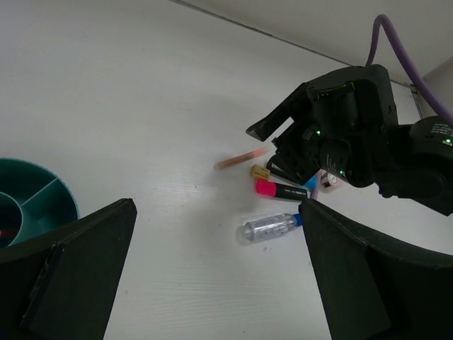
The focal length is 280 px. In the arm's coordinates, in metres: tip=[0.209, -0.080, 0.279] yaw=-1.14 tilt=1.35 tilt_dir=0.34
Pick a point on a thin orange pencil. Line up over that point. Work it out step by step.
Thin orange pencil: pixel (227, 163)
Where the gripper would land: (151, 265)
Error right in the picture ≈ 0.112 m
Error up in the picture ≈ 0.175 m
Picture right, in the arm's axes = (cos(yaw), sin(yaw)) = (cos(-1.14), sin(-1.14)) = (0.418, -0.909)
Picture up, in the arm's axes = (-sin(yaw), cos(yaw)) = (0.909, 0.418)
Move = error right × picture right + error up × picture up = 0.112 × (0.418, -0.909) + 0.175 × (0.909, 0.418) = (0.206, -0.029) m
New position = tip + move = (0.209, -0.080) + (0.206, -0.029) = (0.415, -0.109) m
Length of the move = √(0.206² + (-0.029)²) = 0.208 m
Lined up before moving (within 0.02 m)? 0.208 ≥ 0.02, so no
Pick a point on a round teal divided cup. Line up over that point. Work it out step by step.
Round teal divided cup: pixel (38, 205)
Where the gripper would land: (151, 265)
Error right in the picture ≈ -0.136 m
Error up in the picture ≈ 0.049 m
Picture right, in the arm's axes = (cos(yaw), sin(yaw)) = (cos(-1.14), sin(-1.14)) = (0.418, -0.909)
Picture up, in the arm's axes = (-sin(yaw), cos(yaw)) = (0.909, 0.418)
Move = error right × picture right + error up × picture up = -0.136 × (0.418, -0.909) + 0.049 × (0.909, 0.418) = (-0.012, 0.144) m
New position = tip + move = (0.209, -0.080) + (-0.012, 0.144) = (0.197, 0.064) m
Length of the move = √((-0.012)² + 0.144²) = 0.144 m
Lined up before moving (within 0.02 m)? 0.144 ≥ 0.02, so no
